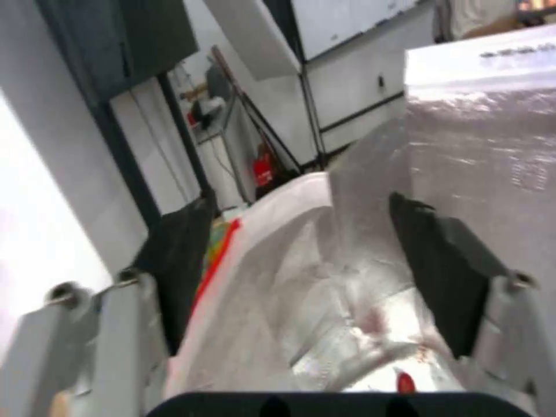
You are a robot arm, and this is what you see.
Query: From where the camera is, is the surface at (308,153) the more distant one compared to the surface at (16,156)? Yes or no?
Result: Yes.
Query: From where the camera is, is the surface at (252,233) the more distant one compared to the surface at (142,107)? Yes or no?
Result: No.
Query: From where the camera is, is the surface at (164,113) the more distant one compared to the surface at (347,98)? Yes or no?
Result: No.
